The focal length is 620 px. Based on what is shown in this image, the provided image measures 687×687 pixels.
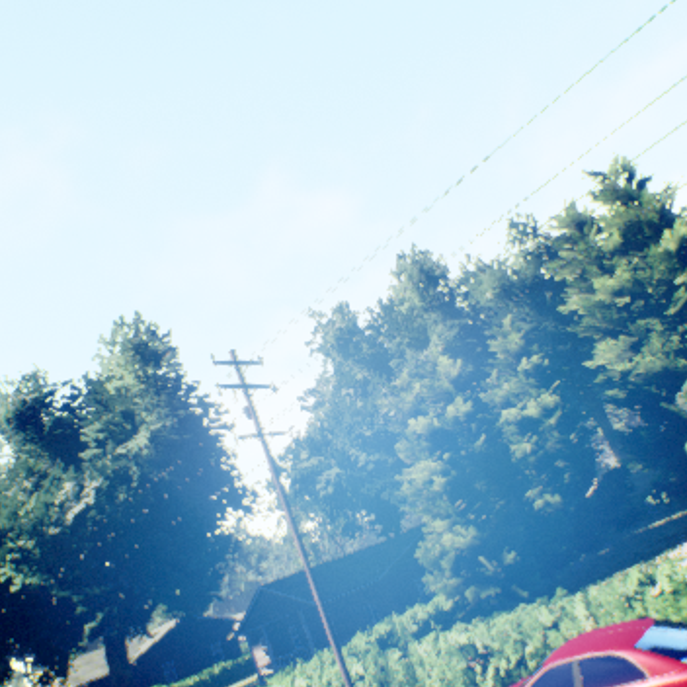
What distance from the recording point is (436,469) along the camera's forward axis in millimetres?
28942

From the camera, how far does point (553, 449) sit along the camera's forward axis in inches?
1580

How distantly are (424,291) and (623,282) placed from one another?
14.4 m

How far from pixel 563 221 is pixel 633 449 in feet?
58.2

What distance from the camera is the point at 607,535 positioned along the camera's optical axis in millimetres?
34422

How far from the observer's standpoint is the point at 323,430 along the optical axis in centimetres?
5461

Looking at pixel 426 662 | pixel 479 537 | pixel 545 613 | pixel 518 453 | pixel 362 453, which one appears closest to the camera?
pixel 545 613

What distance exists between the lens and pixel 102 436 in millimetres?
34334

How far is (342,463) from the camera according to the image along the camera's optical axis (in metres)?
52.1

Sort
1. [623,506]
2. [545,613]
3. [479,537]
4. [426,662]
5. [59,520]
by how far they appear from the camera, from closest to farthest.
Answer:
[545,613] → [426,662] → [479,537] → [59,520] → [623,506]

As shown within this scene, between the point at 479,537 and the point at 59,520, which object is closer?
the point at 479,537

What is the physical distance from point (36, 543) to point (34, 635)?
989 centimetres

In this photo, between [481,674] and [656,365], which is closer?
[481,674]

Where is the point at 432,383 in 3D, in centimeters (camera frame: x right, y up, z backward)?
(486, -242, -3401)

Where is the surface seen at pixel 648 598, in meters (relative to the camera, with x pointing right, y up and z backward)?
(6.39, -5.40, -12.64)

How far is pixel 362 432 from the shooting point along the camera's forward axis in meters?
48.5

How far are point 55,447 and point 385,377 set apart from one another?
80.2 feet

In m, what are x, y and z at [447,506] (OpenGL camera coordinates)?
(4.86, -7.76, -28.49)

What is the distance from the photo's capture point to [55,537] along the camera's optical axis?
29.6 meters

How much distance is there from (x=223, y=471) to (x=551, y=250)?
2009 inches

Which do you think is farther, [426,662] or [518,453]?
[518,453]

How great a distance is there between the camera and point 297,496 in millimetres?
51955

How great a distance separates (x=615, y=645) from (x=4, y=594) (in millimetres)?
34373
